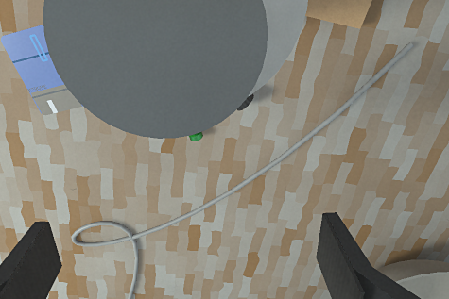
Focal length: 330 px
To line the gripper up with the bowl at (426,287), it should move 20.8 centimetres to the right and 17.0 centimetres down.
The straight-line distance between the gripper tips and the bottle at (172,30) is 10.0 centimetres.
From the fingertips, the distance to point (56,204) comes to 17.4 centimetres.
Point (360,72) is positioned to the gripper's right.
